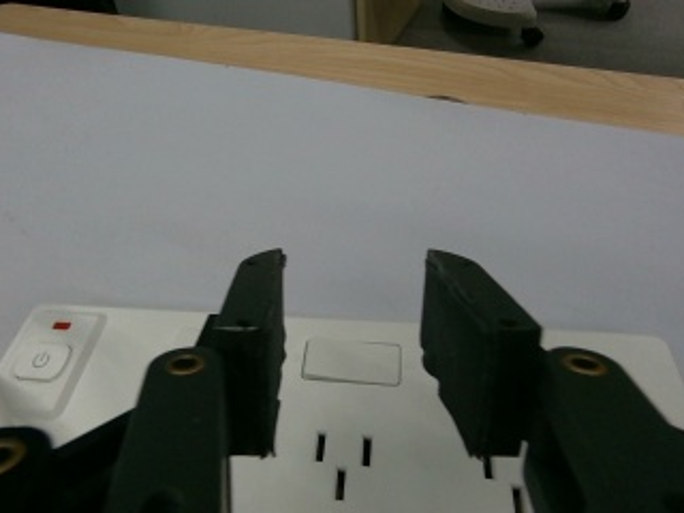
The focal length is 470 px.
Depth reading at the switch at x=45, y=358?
0.147 m
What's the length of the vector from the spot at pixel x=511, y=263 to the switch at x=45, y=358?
0.177 m
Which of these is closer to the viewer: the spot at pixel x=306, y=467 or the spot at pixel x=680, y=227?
The spot at pixel x=306, y=467
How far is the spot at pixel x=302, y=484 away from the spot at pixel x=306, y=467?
0.004 m
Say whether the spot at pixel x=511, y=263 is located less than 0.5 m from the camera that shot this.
Yes
